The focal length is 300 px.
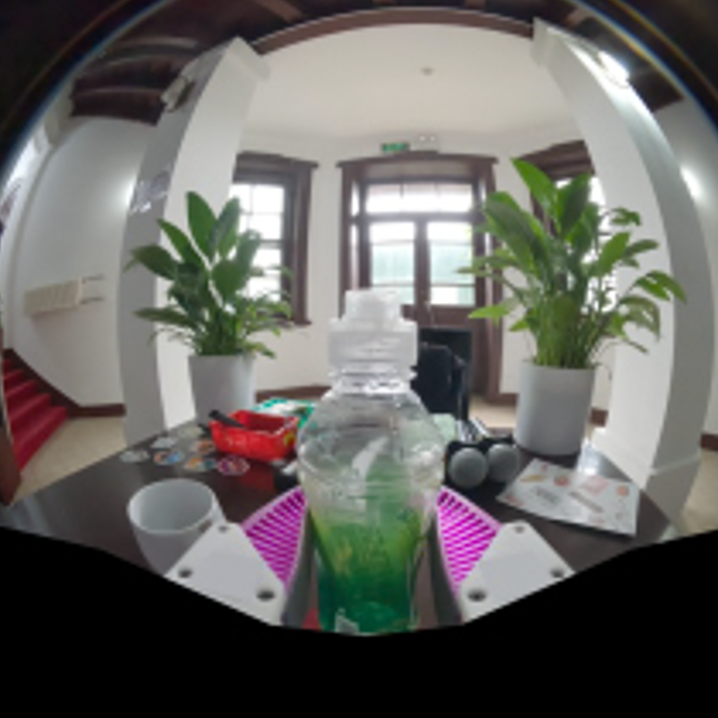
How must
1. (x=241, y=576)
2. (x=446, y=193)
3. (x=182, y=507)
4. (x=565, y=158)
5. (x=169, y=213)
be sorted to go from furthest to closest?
(x=446, y=193)
(x=565, y=158)
(x=169, y=213)
(x=182, y=507)
(x=241, y=576)

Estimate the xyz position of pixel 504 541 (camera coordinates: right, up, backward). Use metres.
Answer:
(0.049, -0.062, -0.078)

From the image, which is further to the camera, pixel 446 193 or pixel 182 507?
pixel 446 193

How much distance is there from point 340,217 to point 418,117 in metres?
1.609

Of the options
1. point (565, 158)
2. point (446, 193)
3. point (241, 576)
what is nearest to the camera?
point (241, 576)

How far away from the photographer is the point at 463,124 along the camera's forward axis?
2.469m

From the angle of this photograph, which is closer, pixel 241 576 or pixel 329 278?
pixel 241 576

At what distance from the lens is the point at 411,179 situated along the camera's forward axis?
3.356 m

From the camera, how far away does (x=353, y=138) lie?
10.023 feet

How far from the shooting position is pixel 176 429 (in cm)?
56.4

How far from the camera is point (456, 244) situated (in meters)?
3.445

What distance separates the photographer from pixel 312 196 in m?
3.360

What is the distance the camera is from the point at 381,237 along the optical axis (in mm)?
3619

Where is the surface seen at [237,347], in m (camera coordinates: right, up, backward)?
(-0.265, 0.027, -0.614)

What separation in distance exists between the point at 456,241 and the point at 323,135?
219.9 cm

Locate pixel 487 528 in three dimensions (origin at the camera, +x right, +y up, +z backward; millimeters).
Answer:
(47, -62, -90)

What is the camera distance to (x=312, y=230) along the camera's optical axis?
3443 mm

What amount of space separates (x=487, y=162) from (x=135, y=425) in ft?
13.432

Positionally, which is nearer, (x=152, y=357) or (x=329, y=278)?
(x=152, y=357)

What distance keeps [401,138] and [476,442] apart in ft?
12.786

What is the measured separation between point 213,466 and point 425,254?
3.604 metres

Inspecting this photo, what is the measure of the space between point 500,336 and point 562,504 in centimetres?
311.0

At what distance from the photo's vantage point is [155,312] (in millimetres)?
487
